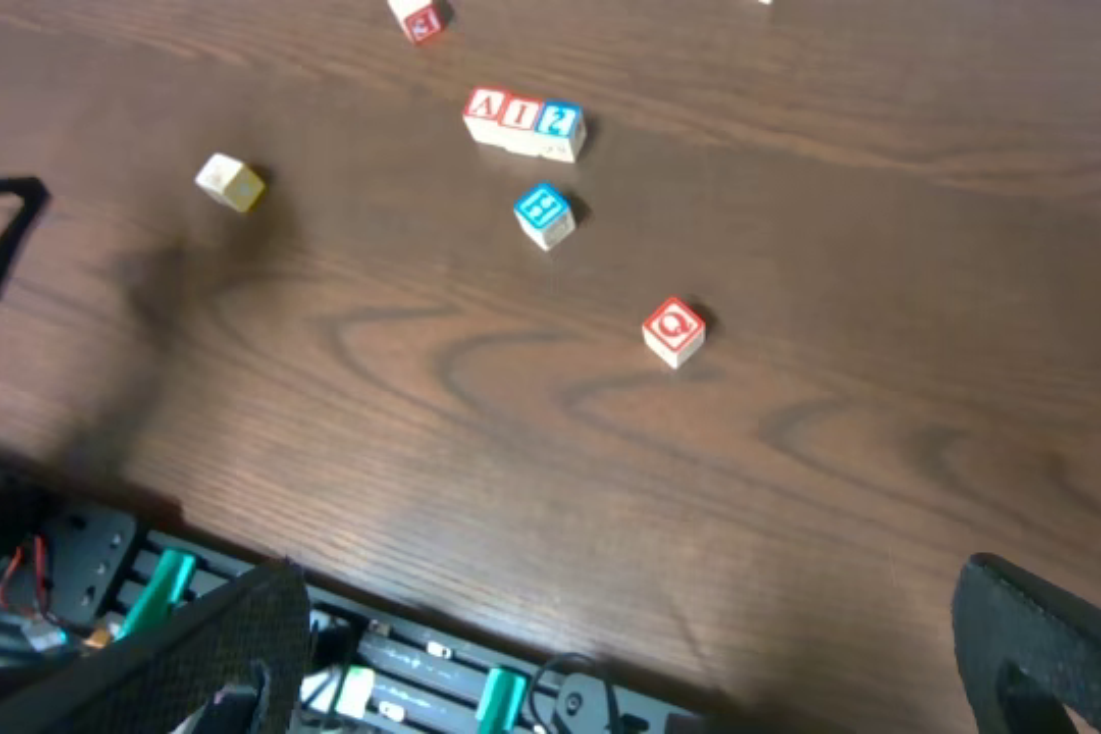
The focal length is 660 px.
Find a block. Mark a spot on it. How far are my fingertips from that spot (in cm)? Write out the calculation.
Where the fingertips would meet: at (620, 607), depth ≈ 9.5 cm
Block: at (675, 327), depth ≈ 43.3 cm
Ahead = object depth - fingertip depth = 43.3 - 9.5 = 33.8 cm
Right of the fingertips ≈ 3.5 cm
Down from the fingertips ≈ -5.9 cm
Straight-line distance = sqrt(ahead^2 + right^2 + down^2) = sqrt(33.8^2 + 3.5^2 + (-5.9)^2) = 34.5 cm
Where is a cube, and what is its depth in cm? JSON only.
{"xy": [227, 180], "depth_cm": 51.6}
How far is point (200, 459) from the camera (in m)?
0.474
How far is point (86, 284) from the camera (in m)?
0.537
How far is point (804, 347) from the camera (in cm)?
44.8
